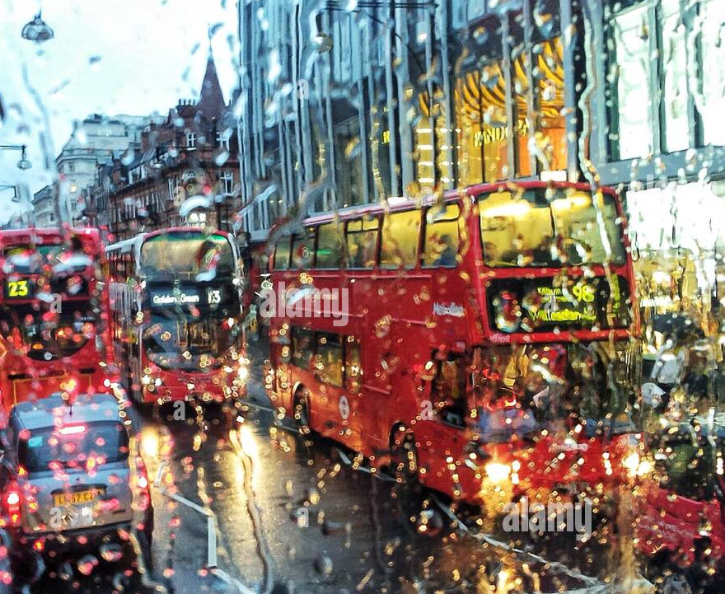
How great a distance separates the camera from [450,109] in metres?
26.0

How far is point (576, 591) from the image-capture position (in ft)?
24.4

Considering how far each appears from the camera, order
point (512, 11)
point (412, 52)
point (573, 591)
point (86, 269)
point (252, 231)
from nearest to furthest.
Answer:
1. point (573, 591)
2. point (86, 269)
3. point (512, 11)
4. point (412, 52)
5. point (252, 231)

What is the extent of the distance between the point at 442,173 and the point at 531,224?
16458 millimetres

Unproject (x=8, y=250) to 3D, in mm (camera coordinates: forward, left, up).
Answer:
(16863, 6470, 849)

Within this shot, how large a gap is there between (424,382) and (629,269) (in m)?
2.53

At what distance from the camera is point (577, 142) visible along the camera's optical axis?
21.4 m

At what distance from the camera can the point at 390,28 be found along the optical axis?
91.0 ft

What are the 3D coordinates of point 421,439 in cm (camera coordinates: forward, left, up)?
(1086, -68, -165)

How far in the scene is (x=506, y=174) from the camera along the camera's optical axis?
23.6 meters

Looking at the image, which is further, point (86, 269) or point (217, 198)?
point (217, 198)

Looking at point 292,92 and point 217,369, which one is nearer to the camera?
point 217,369

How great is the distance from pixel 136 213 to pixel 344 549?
47.0m

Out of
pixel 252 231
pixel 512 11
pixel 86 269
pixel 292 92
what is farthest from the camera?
pixel 252 231

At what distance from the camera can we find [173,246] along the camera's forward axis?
17831 mm

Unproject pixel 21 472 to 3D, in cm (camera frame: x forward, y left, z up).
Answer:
(815, 304, -156)

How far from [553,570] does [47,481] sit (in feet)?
14.6

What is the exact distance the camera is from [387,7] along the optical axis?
27747mm

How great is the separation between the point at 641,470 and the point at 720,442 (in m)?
2.47

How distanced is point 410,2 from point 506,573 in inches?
827

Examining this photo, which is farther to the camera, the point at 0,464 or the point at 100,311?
the point at 100,311

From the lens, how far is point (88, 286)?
17076 millimetres

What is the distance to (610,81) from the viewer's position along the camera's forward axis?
20.6m
